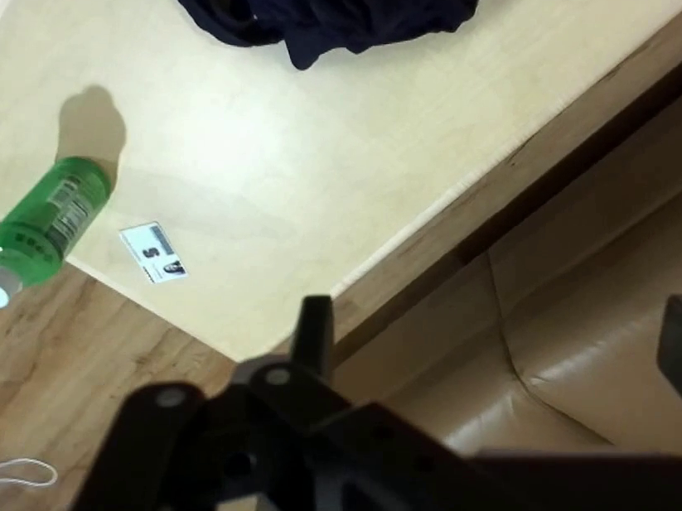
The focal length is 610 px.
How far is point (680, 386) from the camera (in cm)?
14.8
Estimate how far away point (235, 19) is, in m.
0.577
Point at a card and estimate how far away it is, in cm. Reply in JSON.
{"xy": [152, 253], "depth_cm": 77.7}
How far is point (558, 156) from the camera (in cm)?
119.2
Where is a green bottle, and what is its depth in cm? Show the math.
Location: (48, 218)
Edge pixels: (12, 209), (65, 258)
Apparent size = √((65 - 12)² + (258 - 209)²) = 72 px
True size ≈ 6.9 cm
Distance = focal length · true size / apparent size = 610 · 6.9 / 72 = 58.5 cm
